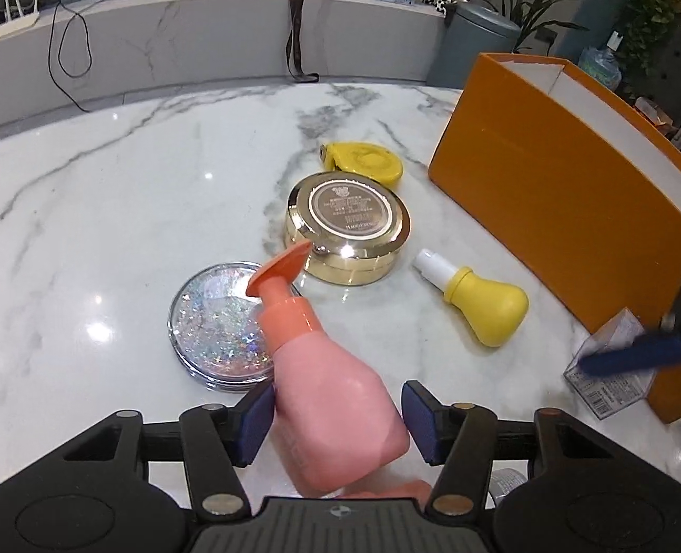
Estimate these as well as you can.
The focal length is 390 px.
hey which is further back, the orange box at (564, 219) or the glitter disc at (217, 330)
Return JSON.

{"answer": "orange box"}

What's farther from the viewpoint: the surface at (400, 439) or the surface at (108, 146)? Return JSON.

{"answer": "surface at (108, 146)"}

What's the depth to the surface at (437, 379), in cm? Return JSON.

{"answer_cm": 20.2}

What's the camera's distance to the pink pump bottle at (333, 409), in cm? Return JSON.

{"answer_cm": 13.2}

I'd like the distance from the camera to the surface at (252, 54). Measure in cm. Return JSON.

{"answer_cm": 110.1}

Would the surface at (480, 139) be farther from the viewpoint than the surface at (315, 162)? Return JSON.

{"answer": false}

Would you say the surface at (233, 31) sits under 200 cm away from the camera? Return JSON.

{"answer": true}

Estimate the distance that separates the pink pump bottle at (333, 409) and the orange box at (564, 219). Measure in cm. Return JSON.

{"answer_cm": 19.8}

